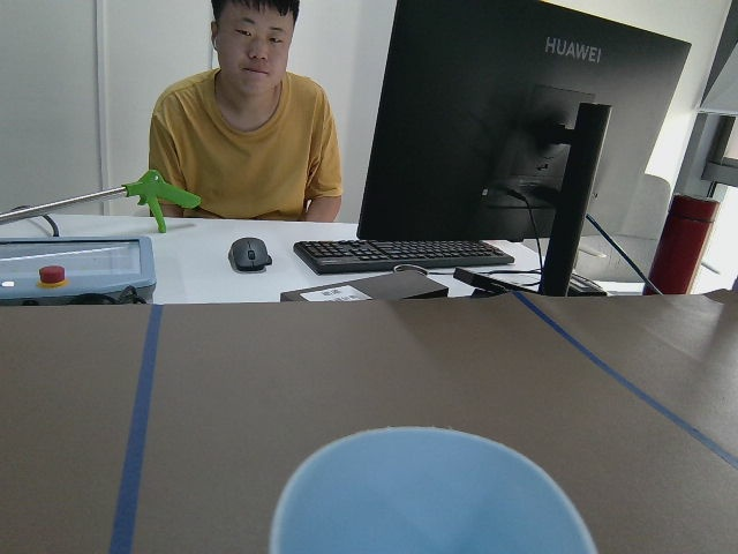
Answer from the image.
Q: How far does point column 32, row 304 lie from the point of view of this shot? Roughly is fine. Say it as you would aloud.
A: sixty-five centimetres
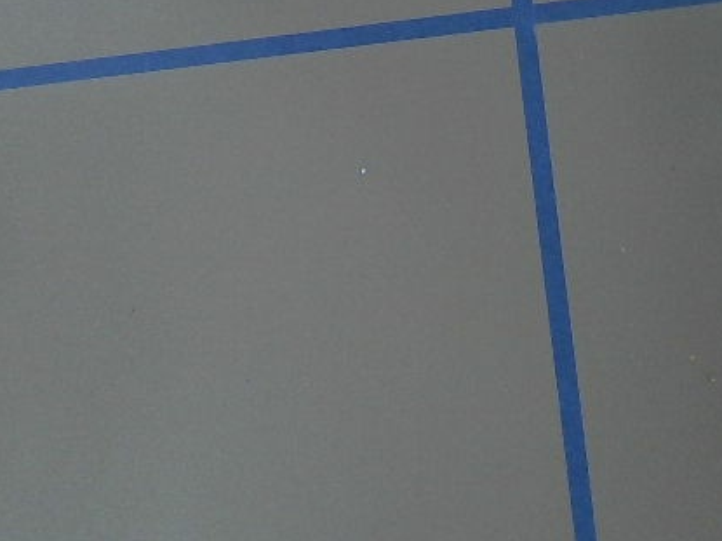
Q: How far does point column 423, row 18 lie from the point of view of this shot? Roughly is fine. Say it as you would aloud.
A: thirty-nine centimetres
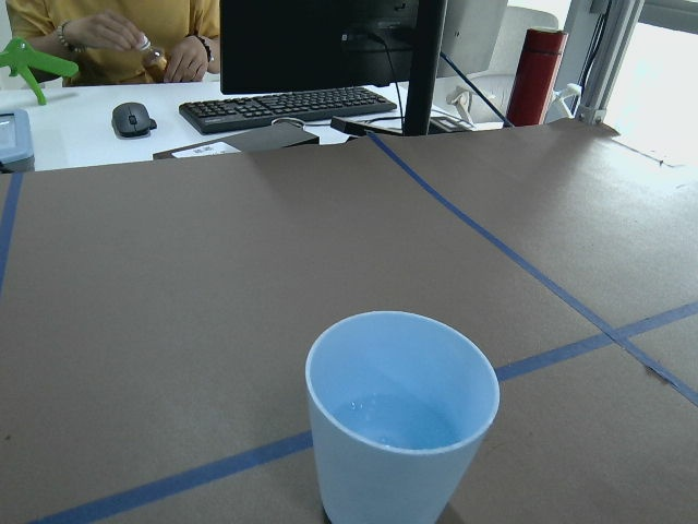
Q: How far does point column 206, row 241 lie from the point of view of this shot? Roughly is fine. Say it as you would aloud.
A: forty-three centimetres
